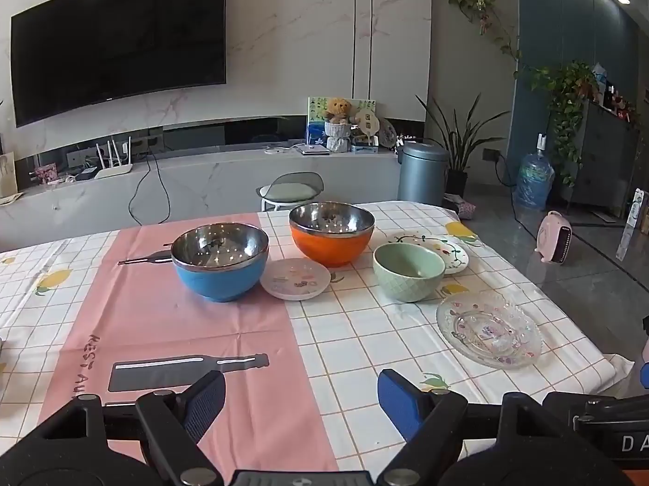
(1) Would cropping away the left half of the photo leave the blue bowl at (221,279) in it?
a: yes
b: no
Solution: b
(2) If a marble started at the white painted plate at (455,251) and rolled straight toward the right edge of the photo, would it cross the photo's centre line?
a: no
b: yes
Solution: a
